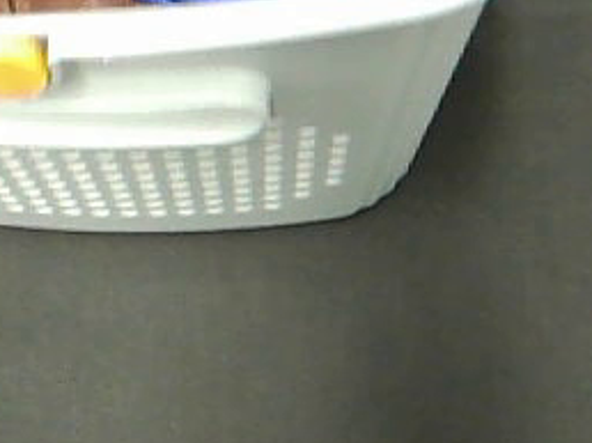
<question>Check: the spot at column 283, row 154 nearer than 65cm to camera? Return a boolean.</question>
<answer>True</answer>
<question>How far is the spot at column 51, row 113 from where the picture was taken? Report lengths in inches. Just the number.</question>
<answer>12.1</answer>
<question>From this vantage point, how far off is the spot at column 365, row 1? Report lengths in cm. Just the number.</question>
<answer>25.1</answer>
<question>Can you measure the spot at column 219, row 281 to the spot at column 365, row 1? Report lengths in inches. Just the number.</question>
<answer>7.7</answer>
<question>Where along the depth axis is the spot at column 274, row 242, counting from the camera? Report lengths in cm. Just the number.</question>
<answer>43.3</answer>
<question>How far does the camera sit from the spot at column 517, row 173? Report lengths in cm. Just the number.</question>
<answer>44.4</answer>
